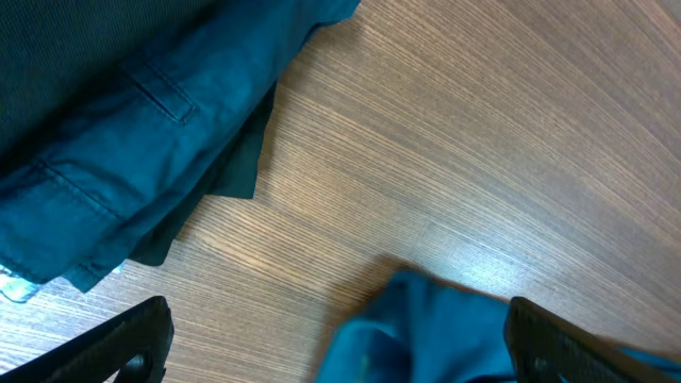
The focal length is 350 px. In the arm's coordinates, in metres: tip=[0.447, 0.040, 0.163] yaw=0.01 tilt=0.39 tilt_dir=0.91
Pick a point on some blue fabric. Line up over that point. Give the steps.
Blue fabric: at (424, 338)
Where the gripper would land: (281, 202)
Offset right in the image ≈ 0.121 m
Offset up in the image ≈ -0.123 m
Image right, in the arm's axes = (cos(yaw), sin(yaw)) = (cos(0.01), sin(0.01)) = (1.000, 0.010)
Image up, in the arm's axes = (-sin(yaw), cos(yaw)) = (-0.010, 1.000)
Move = offset right * image right + offset up * image up = 0.121 * (1.000, 0.010) + (-0.123) * (-0.010, 1.000) = (0.122, -0.122) m
New position = tip + move = (0.447, 0.040) + (0.122, -0.122) = (0.569, -0.082) m
Length of the move = sqrt(0.122^2 + (-0.122)^2) = 0.173 m
Lined up before moving (within 0.02 m)? 0.173 >= 0.02, so no
